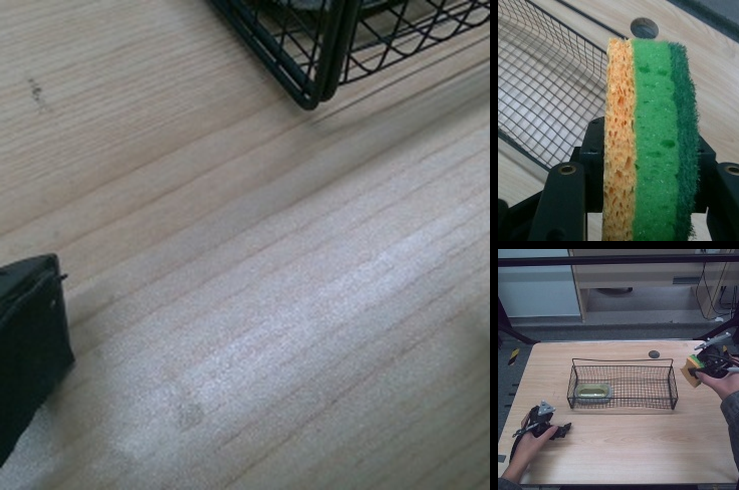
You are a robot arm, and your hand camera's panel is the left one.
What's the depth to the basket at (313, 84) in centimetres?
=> I'd estimate 11.3 cm.
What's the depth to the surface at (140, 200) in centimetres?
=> I'd estimate 11.5 cm.
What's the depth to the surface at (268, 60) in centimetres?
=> I'd estimate 13.1 cm.
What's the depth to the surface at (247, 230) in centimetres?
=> I'd estimate 11.1 cm.
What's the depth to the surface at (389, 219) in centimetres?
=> I'd estimate 11.3 cm.
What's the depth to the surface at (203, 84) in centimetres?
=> I'd estimate 13.4 cm.
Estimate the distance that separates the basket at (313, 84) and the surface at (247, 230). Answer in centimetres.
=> Estimated: 4.1 cm.
